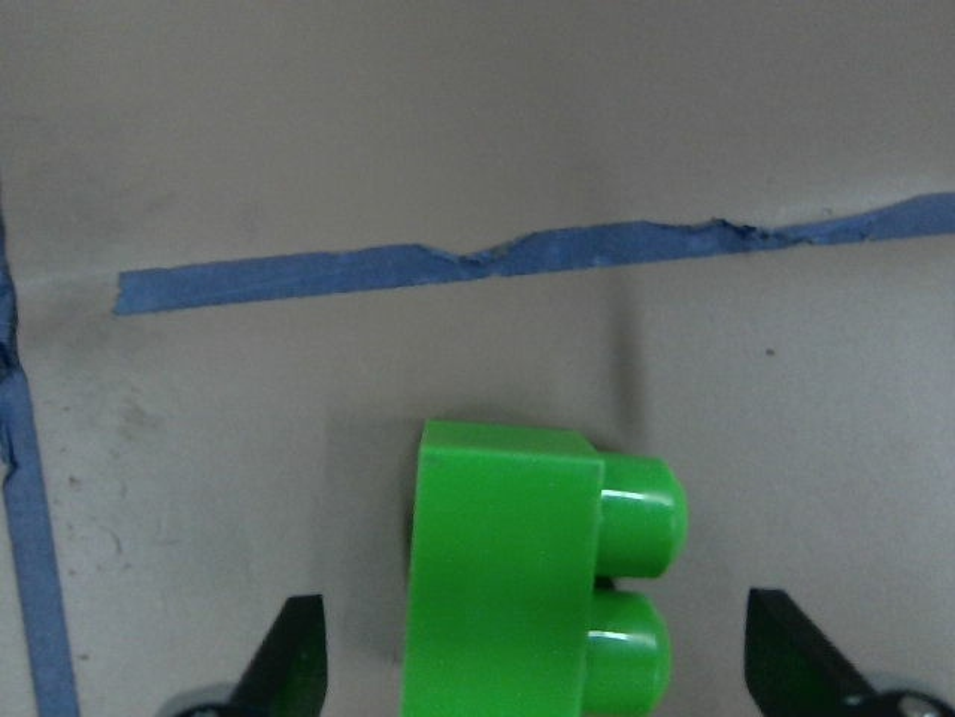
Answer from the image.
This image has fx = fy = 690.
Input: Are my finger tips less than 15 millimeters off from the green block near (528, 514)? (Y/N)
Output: N.
